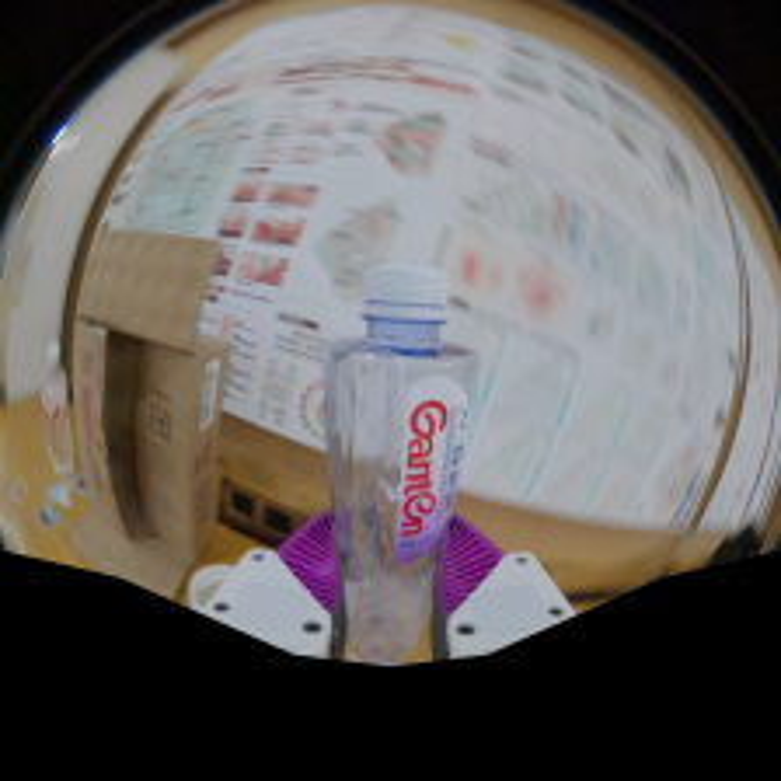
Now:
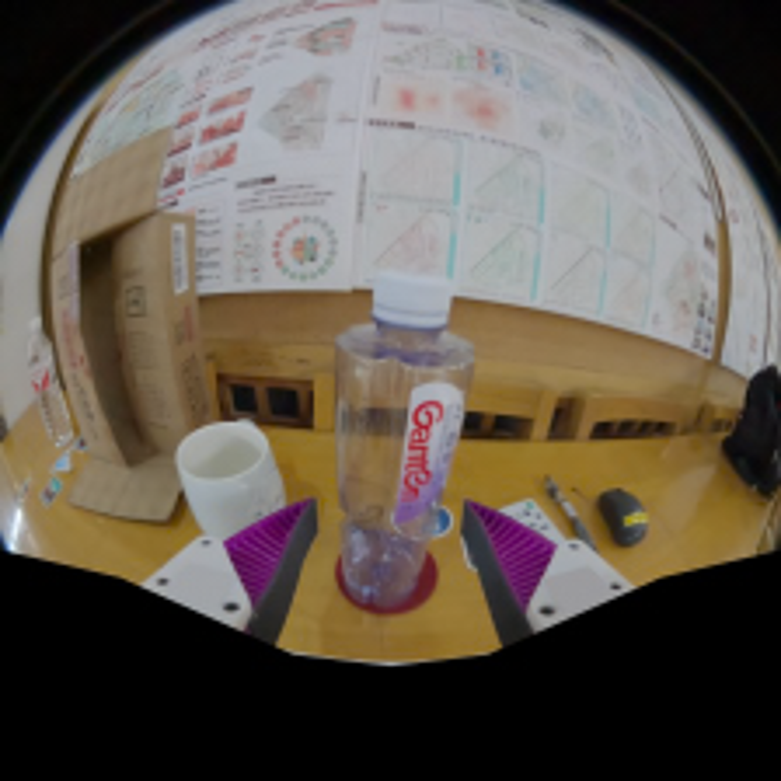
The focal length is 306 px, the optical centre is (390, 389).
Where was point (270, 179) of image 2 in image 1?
[312, 325]
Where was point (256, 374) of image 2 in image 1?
[259, 492]
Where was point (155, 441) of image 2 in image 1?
[157, 528]
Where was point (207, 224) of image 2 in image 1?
[241, 343]
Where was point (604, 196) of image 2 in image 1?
[627, 400]
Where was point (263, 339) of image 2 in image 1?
[272, 468]
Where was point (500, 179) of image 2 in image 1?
[531, 383]
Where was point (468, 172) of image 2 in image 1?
[504, 372]
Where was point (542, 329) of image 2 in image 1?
[527, 519]
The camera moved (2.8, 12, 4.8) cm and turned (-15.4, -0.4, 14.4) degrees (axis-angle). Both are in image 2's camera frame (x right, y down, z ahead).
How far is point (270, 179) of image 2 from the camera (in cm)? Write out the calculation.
Match in image 1: (312, 325)
Lens distortion: too large to triangulate
Depth by eye: about 30.5 cm
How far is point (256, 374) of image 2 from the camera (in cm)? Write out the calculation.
Match in image 1: (259, 492)
Lens distortion: too large to triangulate
Depth by eye: about 45.7 cm
